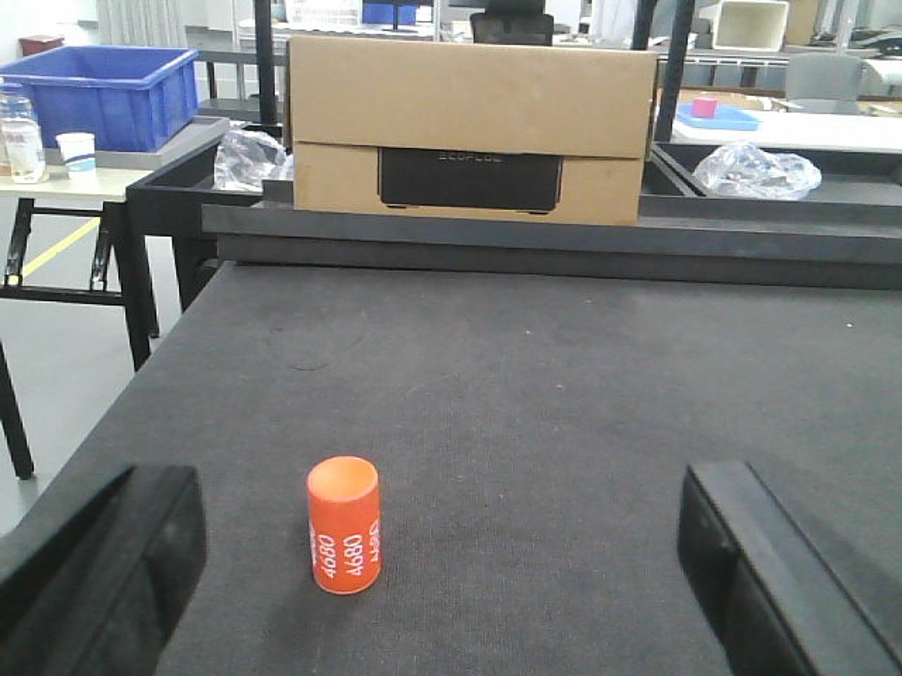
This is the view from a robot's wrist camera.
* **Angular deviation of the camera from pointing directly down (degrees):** 62°
